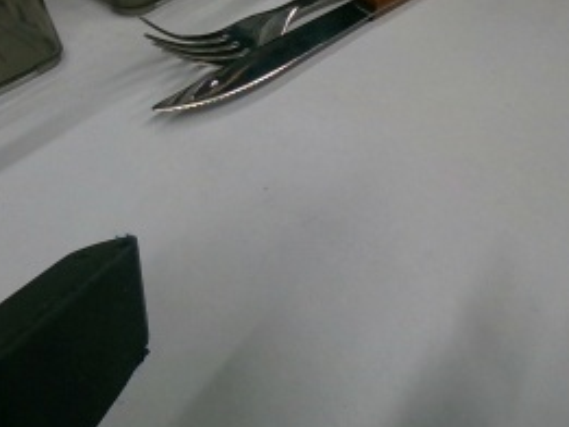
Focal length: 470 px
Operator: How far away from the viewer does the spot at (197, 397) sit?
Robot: 11.5 centimeters.
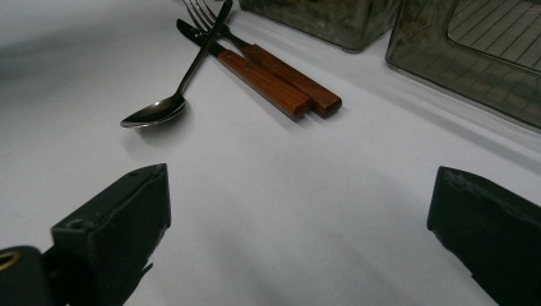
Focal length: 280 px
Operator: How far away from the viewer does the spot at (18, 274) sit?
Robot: 4.8 centimeters.
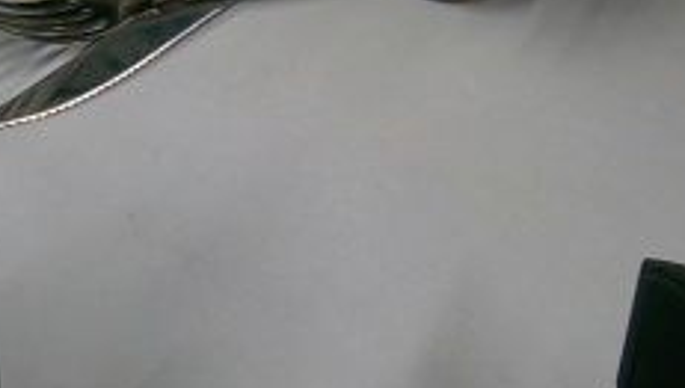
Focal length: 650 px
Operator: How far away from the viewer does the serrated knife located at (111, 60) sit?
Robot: 17.2 centimeters.
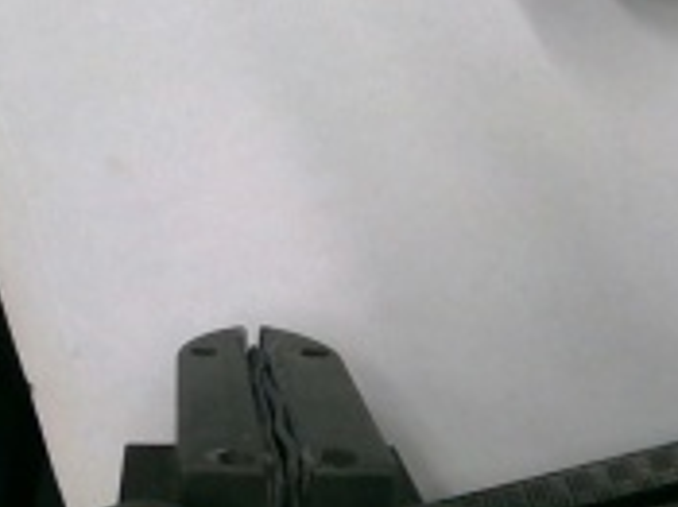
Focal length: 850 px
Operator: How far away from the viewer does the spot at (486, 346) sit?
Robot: 11.6 centimeters.
